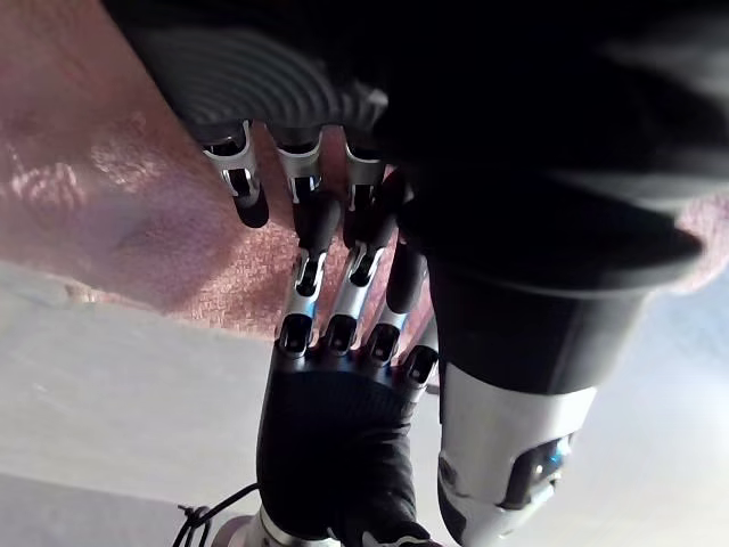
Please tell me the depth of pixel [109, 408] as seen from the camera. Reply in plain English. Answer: The depth is 0.464 m.
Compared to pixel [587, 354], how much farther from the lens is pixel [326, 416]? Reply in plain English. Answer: Just about 0.065 m.
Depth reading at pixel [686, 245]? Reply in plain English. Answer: The camera is 0.069 m from pixel [686, 245].
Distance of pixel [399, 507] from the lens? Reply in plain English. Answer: The camera is 0.125 m from pixel [399, 507].
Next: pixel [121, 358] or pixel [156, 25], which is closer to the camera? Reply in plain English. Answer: Pixel [156, 25] sits closer.
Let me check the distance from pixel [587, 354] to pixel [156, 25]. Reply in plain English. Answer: Roughly 0.118 m in a straight line.
